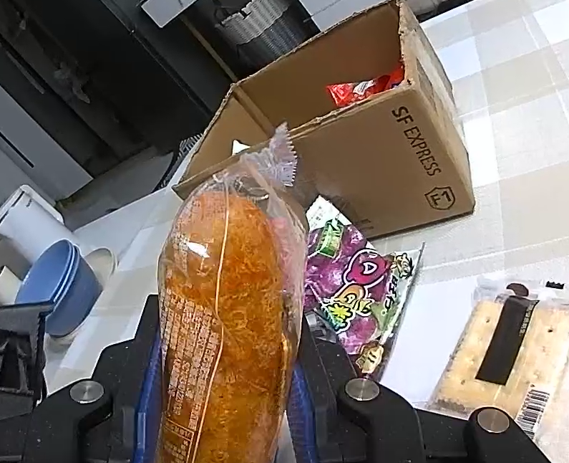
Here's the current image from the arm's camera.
Input: Relative to the bread packet at 226,342, how far back does the cardboard box at 380,149 sit (cm)?
Output: Looks like 18.2cm.
Input: Which sits closer to the camera, the point at 435,44 or the point at 119,159, in this frame?
Output: The point at 435,44 is the nearer one.
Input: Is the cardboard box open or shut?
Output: Open
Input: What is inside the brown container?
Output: A shiny red packet
Input: From this vantage point, how far off is the point at 150,160 (cm)?
Output: I'd say 288.4cm.
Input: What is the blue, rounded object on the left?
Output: It looks like a blue cup
Input: How far is the point at 8,184 from where the picture was taken (cm)?
Output: Depth: 345.3cm.
